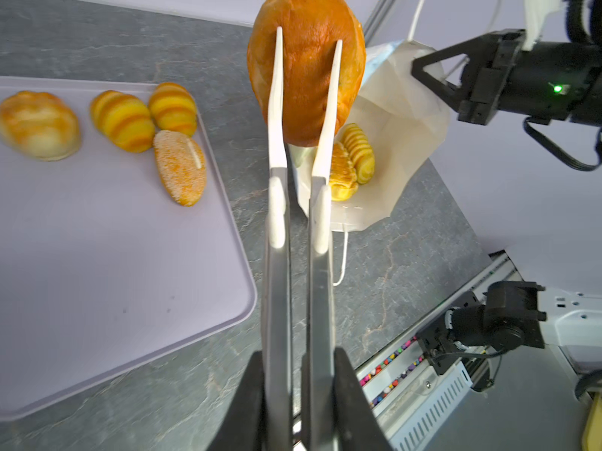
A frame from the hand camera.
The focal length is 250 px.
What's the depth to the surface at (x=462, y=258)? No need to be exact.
The camera is 59 cm from the surface at (x=462, y=258).

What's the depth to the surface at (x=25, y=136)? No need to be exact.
The camera is 28 cm from the surface at (x=25, y=136).

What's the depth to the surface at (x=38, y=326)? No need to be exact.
The camera is 25 cm from the surface at (x=38, y=326).

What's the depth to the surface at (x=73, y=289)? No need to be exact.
The camera is 27 cm from the surface at (x=73, y=289).

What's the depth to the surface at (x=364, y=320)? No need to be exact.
The camera is 42 cm from the surface at (x=364, y=320).

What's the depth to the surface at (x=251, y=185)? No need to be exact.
The camera is 43 cm from the surface at (x=251, y=185).

